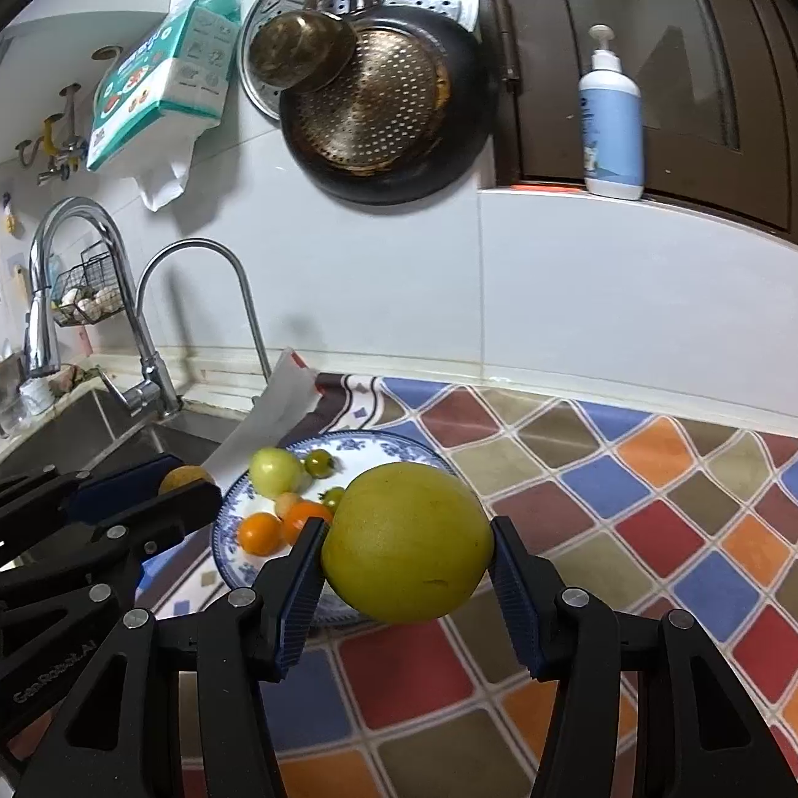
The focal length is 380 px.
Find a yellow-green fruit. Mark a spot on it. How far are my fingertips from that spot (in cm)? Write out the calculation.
Where the fingertips would meet: pixel (411, 526), depth: about 12.9 cm
Yellow-green fruit: pixel (407, 550), depth: about 9.3 cm
Ahead = object depth - fingertip depth = 9.3 - 12.9 = -3.6 cm
Right of the fingertips: about -0.1 cm
Down from the fingertips: about -0.4 cm
Distance = sqrt(ahead^2 + right^2 + down^2) = sqrt((-3.6)^2 + (-0.1)^2 + (-0.4)^2) = 3.6 cm
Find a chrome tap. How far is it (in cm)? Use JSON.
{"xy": [155, 389], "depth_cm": 50.9}
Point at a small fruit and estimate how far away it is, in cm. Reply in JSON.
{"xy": [257, 533], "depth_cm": 27.3}
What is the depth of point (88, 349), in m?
0.78
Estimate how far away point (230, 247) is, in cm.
44.2
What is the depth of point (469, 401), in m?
0.40
